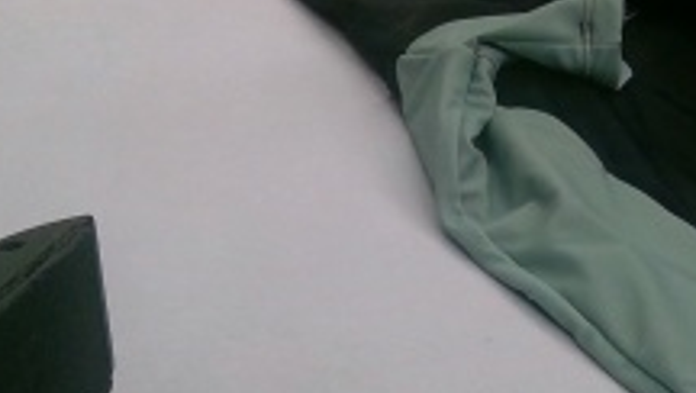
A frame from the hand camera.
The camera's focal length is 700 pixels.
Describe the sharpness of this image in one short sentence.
The image is soft and slightly blurry, with little fine detail.
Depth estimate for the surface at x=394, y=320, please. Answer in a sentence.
The estimated depth of the surface at x=394, y=320 from the camera is 20.2 cm.
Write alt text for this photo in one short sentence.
Rumpled green and black fabric lies on a pale surface, with a dark gripper part at the lower left.
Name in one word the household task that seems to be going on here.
Folding
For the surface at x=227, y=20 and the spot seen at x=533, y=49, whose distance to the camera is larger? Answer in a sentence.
Ranking the surface at x=227, y=20 and the spot seen at x=533, y=49 by depth, the farther comes out as the surface at x=227, y=20.
